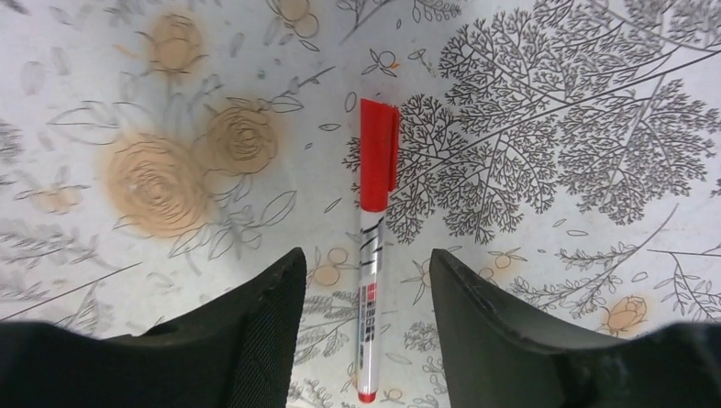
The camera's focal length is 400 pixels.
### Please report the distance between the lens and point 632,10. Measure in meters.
0.134 m

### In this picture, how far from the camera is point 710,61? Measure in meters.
0.139 m

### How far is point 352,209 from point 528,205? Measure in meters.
0.072 m

